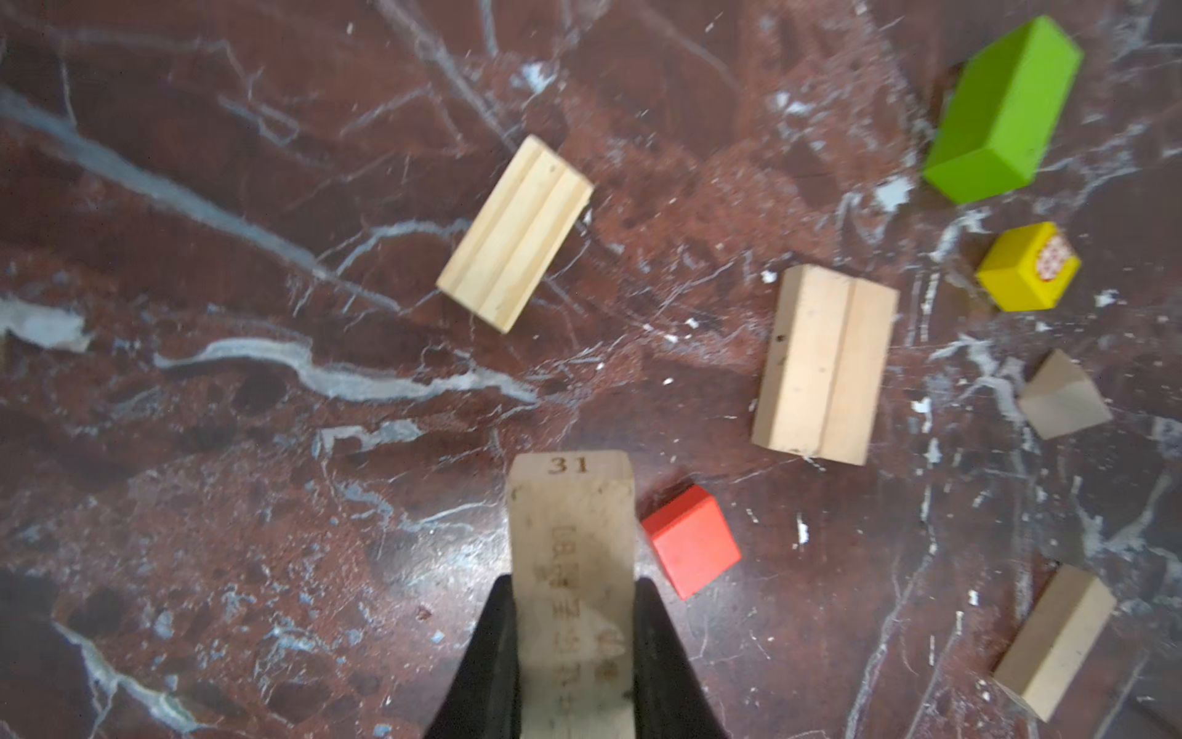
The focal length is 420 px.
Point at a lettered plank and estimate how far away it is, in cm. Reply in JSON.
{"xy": [572, 491], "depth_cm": 8.0}
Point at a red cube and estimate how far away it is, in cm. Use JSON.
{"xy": [687, 529], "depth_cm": 16.8}
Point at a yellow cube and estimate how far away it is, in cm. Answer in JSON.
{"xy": [1028, 270], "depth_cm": 19.8}
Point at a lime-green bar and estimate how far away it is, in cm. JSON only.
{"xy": [1016, 80], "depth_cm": 17.8}
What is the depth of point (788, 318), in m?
0.180
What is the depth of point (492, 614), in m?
0.080
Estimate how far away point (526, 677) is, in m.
0.087
